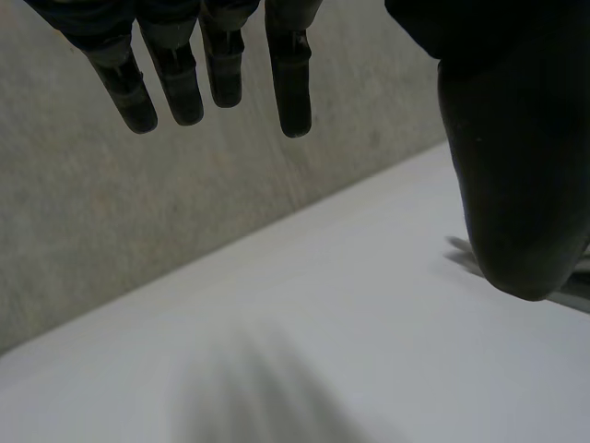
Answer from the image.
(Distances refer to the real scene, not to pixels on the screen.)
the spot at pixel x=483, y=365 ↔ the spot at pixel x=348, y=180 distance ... 542 millimetres
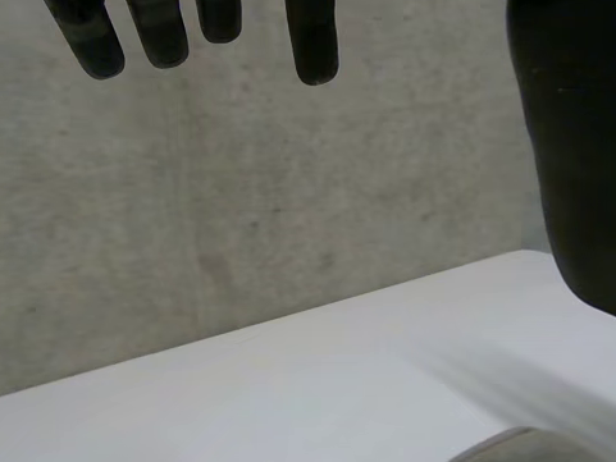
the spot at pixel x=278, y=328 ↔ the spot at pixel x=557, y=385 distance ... 376 millimetres
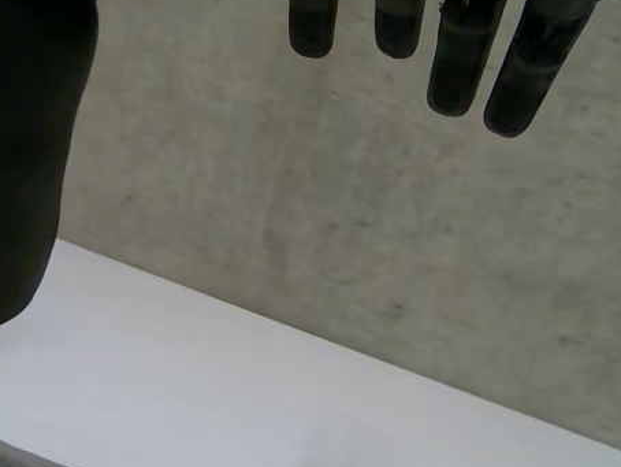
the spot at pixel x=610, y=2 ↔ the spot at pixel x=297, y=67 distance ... 355 millimetres
